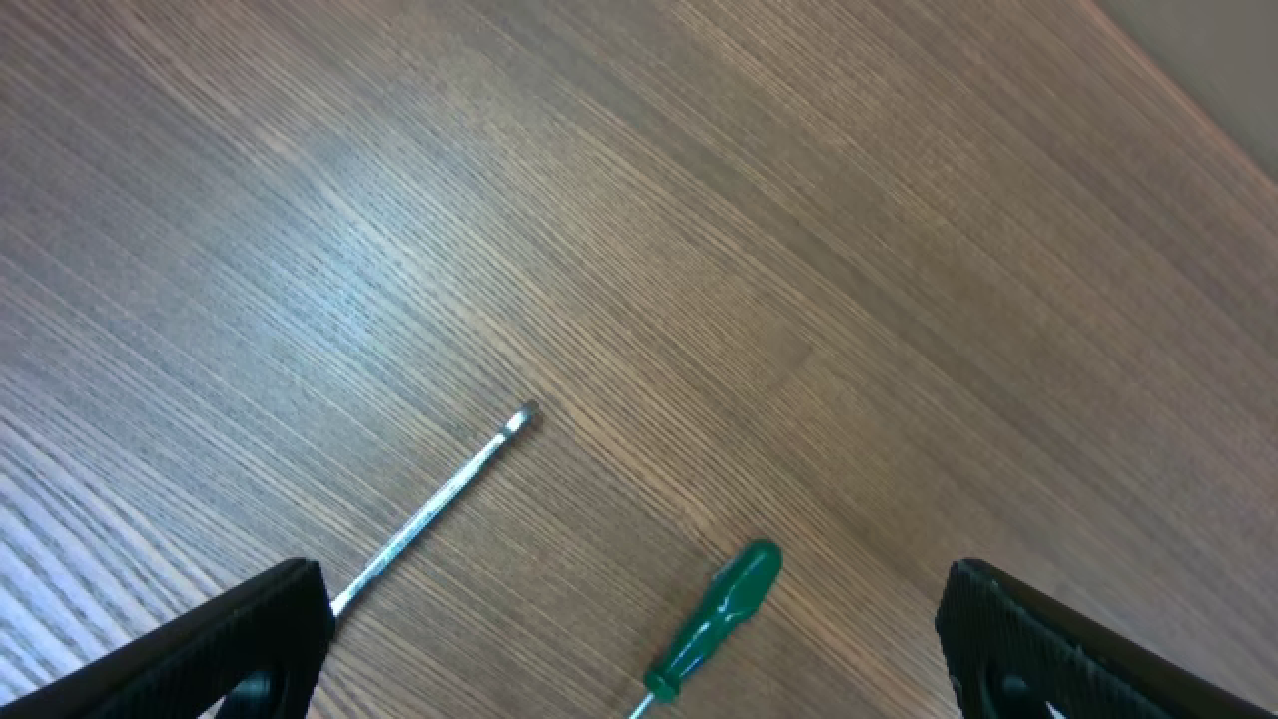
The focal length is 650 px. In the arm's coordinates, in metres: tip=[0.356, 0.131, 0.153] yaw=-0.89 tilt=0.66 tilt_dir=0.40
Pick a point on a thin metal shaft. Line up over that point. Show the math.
Thin metal shaft: at (522, 420)
Spot straight below the gripper: (546, 518)
Error right in the picture ≈ -0.011 m
Error up in the picture ≈ 0.039 m
Picture right, in the arm's axes = (cos(yaw), sin(yaw)) = (cos(-0.89), sin(-0.89)) = (0.629, -0.777)
Picture up, in the arm's axes = (-sin(yaw), cos(yaw)) = (0.777, 0.629)
Move = error right · picture right + error up · picture up = -0.011 · (0.629, -0.777) + 0.039 · (0.777, 0.629) = (0.023, 0.033) m
Target = tip + move = (0.356, 0.131) + (0.023, 0.033) = (0.379, 0.164) m
Length of the move = √(0.023² + 0.033²) = 0.040 m
Lined up before the move (within 0.02 m)? 0.040 ≥ 0.02, so no
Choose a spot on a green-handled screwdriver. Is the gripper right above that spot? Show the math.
Green-handled screwdriver: at (743, 580)
Spot straight below the gripper: (546, 518)
Error right in the picture ≈ 0.078 m
Error up in the picture ≈ -0.023 m
Picture right, in the arm's axes = (cos(yaw), sin(yaw)) = (cos(-0.89), sin(-0.89)) = (0.629, -0.777)
Picture up, in the arm's axes = (-sin(yaw), cos(yaw)) = (0.777, 0.629)
Move = error right · picture right + error up · picture up = 0.078 · (0.629, -0.777) + (-0.023) · (0.777, 0.629) = (0.031, -0.075) m
Target = tip + move = (0.356, 0.131) + (0.031, -0.075) = (0.387, 0.056) m
Length of the move = √(0.031² + (-0.075)²) = 0.081 m
Lined up (within 0.02 m)? 0.081 ≥ 0.02, so no
